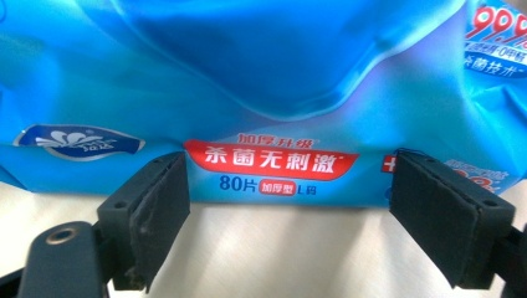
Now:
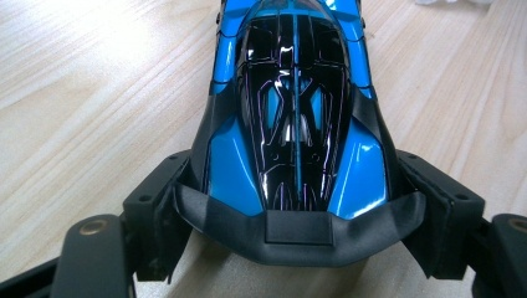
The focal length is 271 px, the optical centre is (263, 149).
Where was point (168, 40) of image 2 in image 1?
out of view
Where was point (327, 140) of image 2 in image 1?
out of view
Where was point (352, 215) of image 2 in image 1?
out of view
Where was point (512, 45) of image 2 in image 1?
out of view
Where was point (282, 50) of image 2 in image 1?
out of view
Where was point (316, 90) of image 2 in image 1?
out of view
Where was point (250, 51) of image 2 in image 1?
out of view
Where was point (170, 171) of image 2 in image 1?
on the gripper
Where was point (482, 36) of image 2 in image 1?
out of view
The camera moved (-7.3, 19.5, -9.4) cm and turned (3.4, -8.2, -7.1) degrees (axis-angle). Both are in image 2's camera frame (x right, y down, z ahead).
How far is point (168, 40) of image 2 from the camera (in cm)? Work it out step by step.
Match in image 1: out of view, so can't triangulate
Depth ≈ 14.7 cm
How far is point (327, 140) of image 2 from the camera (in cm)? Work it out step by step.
Match in image 1: out of view, so can't triangulate
Depth ≈ 7.6 cm
